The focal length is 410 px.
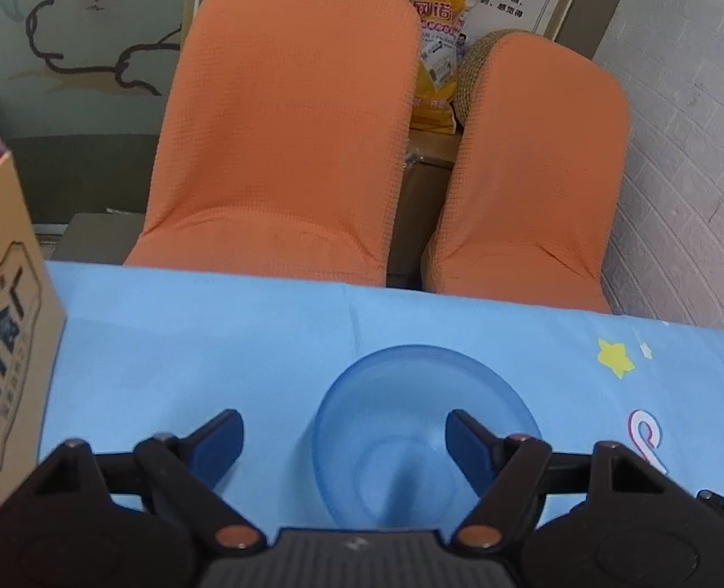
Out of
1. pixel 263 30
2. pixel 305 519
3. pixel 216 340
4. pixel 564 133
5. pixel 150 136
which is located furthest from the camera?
pixel 150 136

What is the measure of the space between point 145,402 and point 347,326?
0.387ft

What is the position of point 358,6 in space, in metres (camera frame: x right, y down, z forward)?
(-0.004, -0.407, 0.480)

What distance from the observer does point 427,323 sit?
25.0 centimetres

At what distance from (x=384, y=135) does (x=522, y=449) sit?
1.772ft

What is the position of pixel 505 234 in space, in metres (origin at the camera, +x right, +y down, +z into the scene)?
(0.268, -0.114, 0.734)

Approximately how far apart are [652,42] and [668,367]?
3.020 ft

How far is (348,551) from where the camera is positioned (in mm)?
54

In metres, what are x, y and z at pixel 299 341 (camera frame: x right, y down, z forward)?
(-0.034, 0.025, 0.220)

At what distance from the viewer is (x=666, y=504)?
0.05 meters

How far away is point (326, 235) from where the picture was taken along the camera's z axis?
2.126ft

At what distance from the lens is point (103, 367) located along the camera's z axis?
0.586 feet

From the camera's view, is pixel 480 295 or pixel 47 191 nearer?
pixel 480 295

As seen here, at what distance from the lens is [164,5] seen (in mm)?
794

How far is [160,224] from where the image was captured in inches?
23.68

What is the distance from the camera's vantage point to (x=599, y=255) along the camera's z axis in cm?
76.5

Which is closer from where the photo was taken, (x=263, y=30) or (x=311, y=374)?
(x=311, y=374)

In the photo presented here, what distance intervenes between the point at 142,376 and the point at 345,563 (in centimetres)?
16.9

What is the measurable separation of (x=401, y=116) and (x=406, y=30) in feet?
0.44

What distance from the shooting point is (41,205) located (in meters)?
1.17

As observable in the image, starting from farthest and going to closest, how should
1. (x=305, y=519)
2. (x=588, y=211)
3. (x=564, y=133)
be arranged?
(x=588, y=211) > (x=564, y=133) > (x=305, y=519)

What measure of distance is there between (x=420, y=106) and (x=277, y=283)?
819 millimetres
